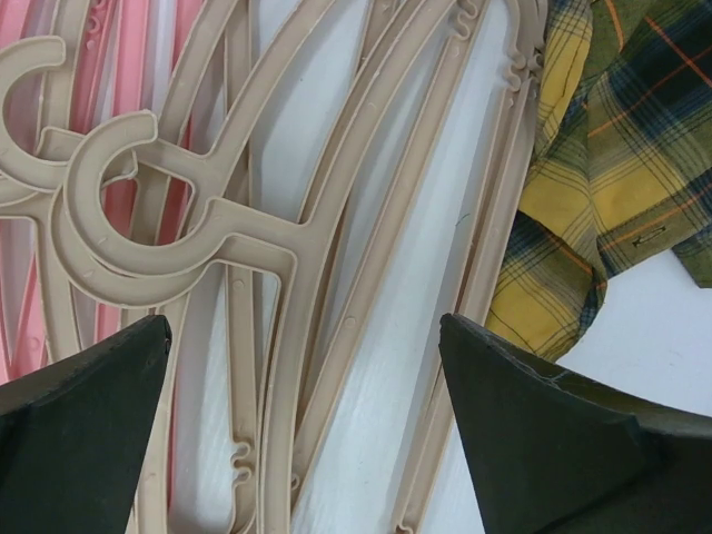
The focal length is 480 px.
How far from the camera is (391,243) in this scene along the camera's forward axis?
28.9cm

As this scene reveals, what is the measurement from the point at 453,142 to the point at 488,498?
0.224 meters

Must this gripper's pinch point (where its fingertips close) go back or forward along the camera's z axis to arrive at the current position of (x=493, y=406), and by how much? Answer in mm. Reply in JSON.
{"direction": "back", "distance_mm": 36}

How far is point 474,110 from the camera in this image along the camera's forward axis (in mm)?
299

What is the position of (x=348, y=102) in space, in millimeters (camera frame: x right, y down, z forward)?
(-5, -96, 283)

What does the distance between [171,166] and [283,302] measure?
3.66 inches

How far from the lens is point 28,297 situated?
0.239 m

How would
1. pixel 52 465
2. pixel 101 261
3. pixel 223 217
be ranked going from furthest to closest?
1. pixel 223 217
2. pixel 101 261
3. pixel 52 465

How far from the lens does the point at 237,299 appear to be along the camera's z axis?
267mm

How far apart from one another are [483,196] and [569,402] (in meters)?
0.228

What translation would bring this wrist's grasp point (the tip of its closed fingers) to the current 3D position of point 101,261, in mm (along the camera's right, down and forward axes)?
(-105, -20, 71)

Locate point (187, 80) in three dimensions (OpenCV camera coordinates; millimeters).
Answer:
(-92, -101, 253)

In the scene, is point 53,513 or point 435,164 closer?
point 53,513

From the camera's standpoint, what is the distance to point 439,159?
29.5 cm

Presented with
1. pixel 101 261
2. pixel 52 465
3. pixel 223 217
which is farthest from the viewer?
pixel 223 217

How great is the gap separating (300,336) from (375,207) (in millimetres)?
88

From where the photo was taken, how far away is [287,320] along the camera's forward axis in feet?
0.865

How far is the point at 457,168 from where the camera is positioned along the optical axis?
0.297m

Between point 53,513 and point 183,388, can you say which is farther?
point 183,388

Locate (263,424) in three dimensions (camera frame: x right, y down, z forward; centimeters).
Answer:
(-5.2, 8.8, 26.4)

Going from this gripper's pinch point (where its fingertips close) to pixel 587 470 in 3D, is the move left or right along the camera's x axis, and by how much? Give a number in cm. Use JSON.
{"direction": "right", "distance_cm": 5.2}

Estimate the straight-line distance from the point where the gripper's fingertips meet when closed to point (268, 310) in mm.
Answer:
128

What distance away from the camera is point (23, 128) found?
0.228m

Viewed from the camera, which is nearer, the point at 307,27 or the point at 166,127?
the point at 166,127

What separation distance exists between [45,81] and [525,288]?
0.935 feet

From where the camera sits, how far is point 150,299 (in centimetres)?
23.2

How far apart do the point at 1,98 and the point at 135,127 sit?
0.226ft
